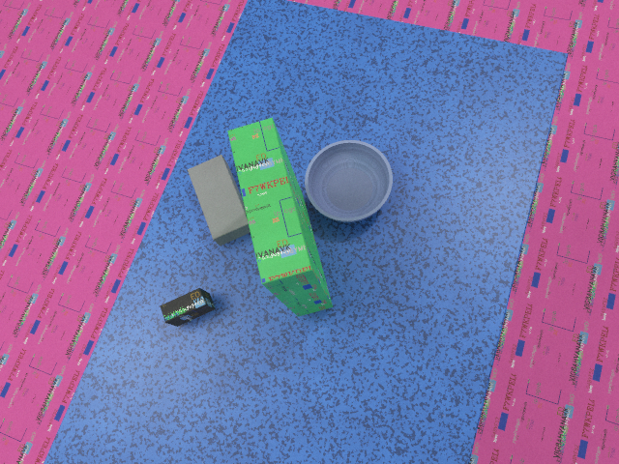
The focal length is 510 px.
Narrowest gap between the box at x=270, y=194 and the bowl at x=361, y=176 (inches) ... 0.3 inches
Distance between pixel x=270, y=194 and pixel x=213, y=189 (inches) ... 9.5 inches
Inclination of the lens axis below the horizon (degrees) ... 71°
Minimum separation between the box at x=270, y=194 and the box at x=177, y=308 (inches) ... 4.3 inches
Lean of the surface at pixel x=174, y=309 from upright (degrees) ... 90°
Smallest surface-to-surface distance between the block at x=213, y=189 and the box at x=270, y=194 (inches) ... 1.2 inches
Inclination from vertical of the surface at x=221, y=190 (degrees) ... 90°
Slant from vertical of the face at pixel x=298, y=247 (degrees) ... 90°
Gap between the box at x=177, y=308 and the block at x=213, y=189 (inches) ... 2.7 inches
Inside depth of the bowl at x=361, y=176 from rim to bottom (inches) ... 1.3 inches
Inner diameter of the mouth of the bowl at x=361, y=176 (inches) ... 4.4 inches
